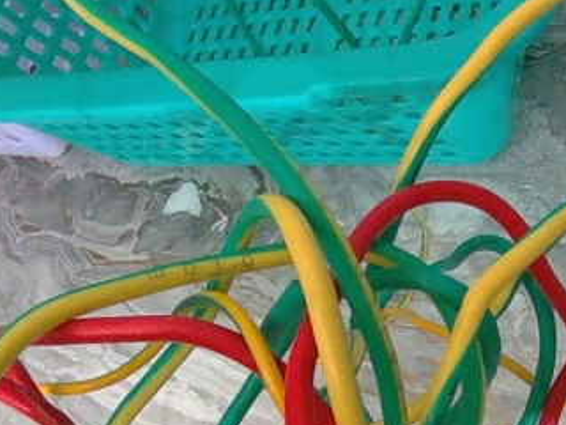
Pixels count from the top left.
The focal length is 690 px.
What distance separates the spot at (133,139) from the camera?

about 303 mm

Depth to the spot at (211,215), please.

about 328 mm

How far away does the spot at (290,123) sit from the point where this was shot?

about 248 mm

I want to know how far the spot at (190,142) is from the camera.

about 298 mm

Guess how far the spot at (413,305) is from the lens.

about 259 mm

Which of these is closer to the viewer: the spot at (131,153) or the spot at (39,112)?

the spot at (39,112)

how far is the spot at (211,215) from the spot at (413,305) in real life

about 112 mm

